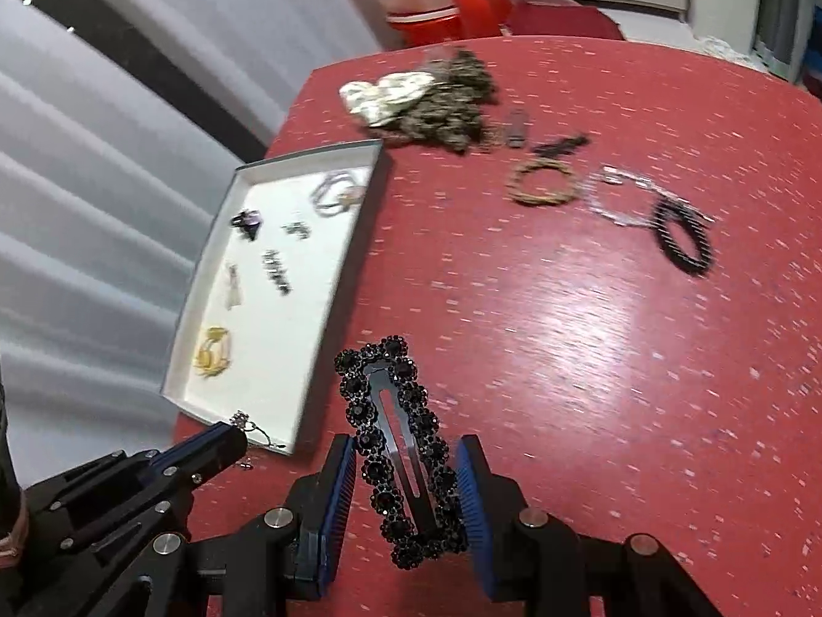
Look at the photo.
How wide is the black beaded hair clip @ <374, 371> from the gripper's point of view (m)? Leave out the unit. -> 0.03
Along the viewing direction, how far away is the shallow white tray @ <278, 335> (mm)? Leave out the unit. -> 343
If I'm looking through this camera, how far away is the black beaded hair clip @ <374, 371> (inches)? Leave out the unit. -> 5
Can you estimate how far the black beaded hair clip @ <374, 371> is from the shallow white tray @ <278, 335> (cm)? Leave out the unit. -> 24
